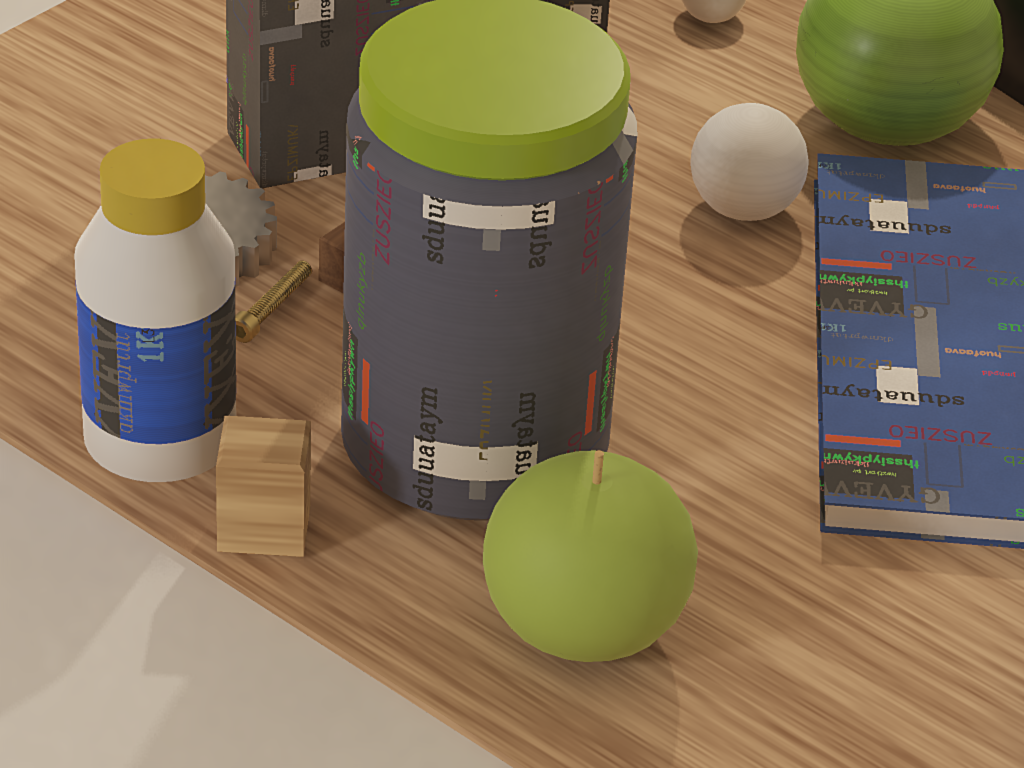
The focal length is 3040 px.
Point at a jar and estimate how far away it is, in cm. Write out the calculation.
Position in the image: (483, 248)
Opposite edges: (344, 257), (625, 262)
Size in the image = sqrt((625 - 344)^2 + (262 - 257)^2) = 281 px
True size ≈ 8.1 cm
Depth = focal length * true size / size in the image = 3040 * 8.1 / 281 = 87.6 cm
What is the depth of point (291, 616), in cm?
87.6
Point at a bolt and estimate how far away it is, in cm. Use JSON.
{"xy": [270, 302], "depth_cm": 97.9}
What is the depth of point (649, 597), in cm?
83.7
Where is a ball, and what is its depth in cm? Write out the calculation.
Position in the image: (749, 161)
Opposite edges: (708, 120), (790, 203)
Size in the image = sqrt((790 - 708)^2 + (203 - 120)^2) = 117 px
True size ≈ 3.9 cm
Depth = focal length * true size / size in the image = 3040 * 3.9 / 117 = 101.3 cm
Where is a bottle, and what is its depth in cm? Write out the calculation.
Position in the image: (155, 316)
Opposite edges: (152, 138), (160, 481)
Size in the image = sqrt((160 - 152)^2 + (481 - 138)^2) = 343 px
True size ≈ 10.6 cm
Depth = focal length * true size / size in the image = 3040 * 10.6 / 343 = 93.9 cm
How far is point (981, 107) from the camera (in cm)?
110.1
